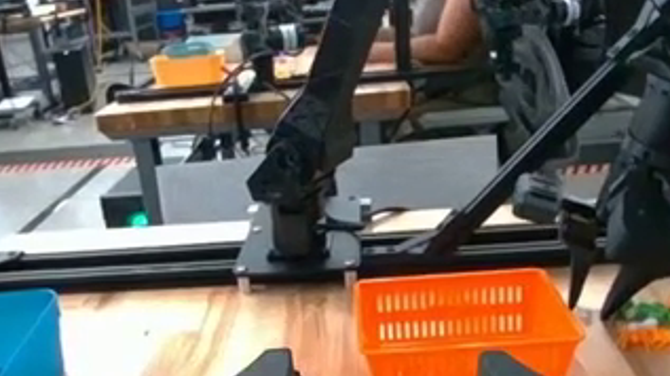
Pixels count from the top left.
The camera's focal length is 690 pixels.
**Question:** Report the depth value at the surface at [53, 72].
A. 9.2 metres
B. 15.4 metres
C. 3.2 metres
D. 5.4 metres
**Answer:** D.

**Question:** What's the distance to the surface at [544, 199] from the camera position?
A. 0.5 metres
B. 0.3 metres
**Answer:** A.

**Question:** What's the distance to the surface at [41, 165] from the camera position?
A. 7.6 metres
B. 4.5 metres
**Answer:** B.

**Question:** Tell me if the surface at [381, 155] is nearer to the camera than 0.8 metres.
A. No
B. Yes
**Answer:** A.

**Question:** Estimate depth: the surface at [504, 159].
A. 3.5 metres
B. 1.8 metres
**Answer:** B.

